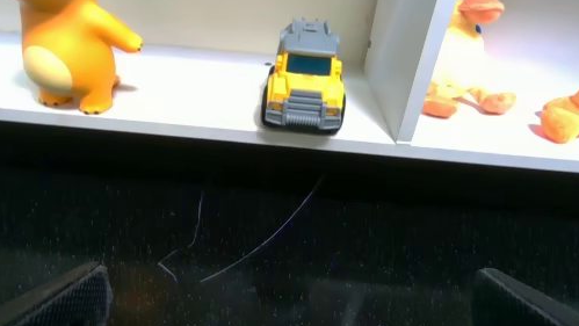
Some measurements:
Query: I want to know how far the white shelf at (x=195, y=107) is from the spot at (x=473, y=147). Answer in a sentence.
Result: Between the white shelf at (x=195, y=107) and the spot at (x=473, y=147), the distance is 23 centimetres.
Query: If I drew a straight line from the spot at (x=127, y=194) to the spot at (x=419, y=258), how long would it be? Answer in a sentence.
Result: Taking depth into account, the spot at (x=127, y=194) and the spot at (x=419, y=258) are 28 centimetres apart.
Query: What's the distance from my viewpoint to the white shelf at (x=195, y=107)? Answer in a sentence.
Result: The white shelf at (x=195, y=107) has a depth from the camera of 32 centimetres.
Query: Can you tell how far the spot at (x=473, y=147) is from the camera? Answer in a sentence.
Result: The distance from the camera to the spot at (x=473, y=147) comes out to 30 centimetres.
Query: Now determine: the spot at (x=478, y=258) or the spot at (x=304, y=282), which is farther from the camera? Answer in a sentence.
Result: Measured from the camera, the farther of the spot at (x=478, y=258) and the spot at (x=304, y=282) is the spot at (x=478, y=258).
